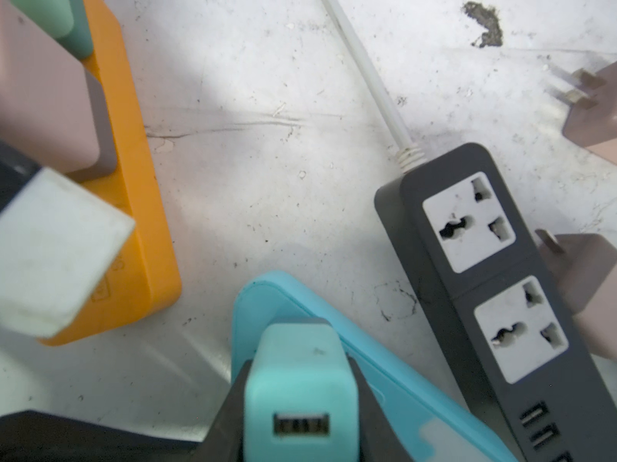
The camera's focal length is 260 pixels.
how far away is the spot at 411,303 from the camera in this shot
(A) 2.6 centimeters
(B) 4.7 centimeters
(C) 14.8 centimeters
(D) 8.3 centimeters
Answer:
(C) 14.8 centimeters
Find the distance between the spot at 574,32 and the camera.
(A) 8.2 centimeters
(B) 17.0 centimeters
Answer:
(B) 17.0 centimeters
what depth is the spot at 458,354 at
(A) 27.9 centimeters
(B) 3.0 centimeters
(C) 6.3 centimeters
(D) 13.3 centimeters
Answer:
(D) 13.3 centimeters
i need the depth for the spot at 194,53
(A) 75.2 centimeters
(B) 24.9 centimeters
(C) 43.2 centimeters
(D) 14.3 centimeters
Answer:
(D) 14.3 centimeters
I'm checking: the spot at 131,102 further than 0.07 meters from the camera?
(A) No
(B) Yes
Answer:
(B) Yes
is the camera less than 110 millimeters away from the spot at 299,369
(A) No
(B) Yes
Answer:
(B) Yes
